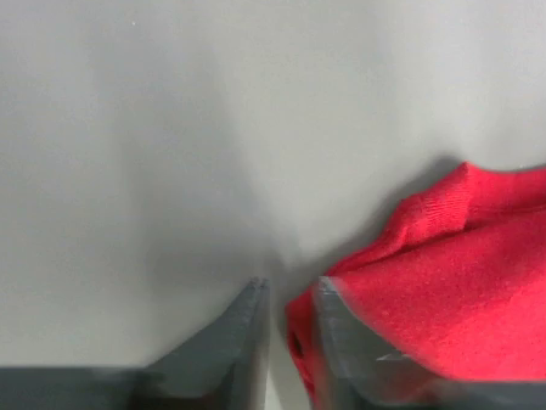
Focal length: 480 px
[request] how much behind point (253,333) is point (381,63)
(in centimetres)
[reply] 5.7 centimeters.
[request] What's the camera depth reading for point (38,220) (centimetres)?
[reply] 12.7 centimeters.
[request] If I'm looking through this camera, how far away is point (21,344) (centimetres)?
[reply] 12.9 centimeters.
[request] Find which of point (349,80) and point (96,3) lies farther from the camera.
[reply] Point (349,80).
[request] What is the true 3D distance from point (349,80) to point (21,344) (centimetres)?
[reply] 12.6 centimeters.
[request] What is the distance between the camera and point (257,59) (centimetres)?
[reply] 14.4 centimeters.
